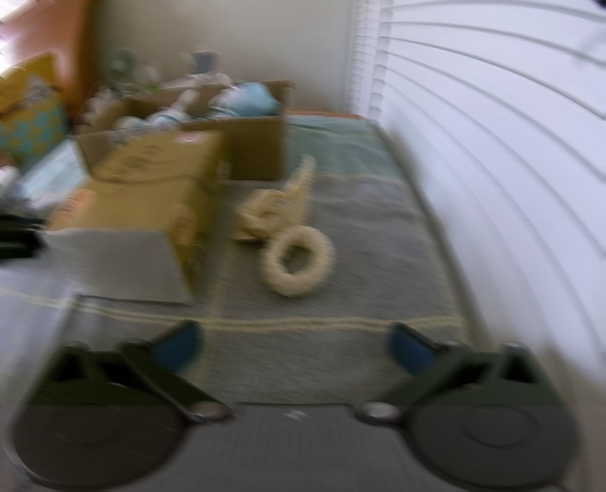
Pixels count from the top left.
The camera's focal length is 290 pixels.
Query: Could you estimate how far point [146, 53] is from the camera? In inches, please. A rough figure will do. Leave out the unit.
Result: 29
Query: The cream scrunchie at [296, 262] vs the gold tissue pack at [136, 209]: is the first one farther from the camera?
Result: Yes.
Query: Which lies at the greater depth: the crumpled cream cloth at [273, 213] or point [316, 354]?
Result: crumpled cream cloth at [273, 213]
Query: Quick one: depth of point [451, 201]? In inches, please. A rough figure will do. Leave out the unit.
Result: 9
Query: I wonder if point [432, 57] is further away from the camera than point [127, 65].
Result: No.
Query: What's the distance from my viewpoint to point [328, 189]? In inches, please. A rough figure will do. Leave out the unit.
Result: 10
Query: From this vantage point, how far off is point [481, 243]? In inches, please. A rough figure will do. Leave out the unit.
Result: 7
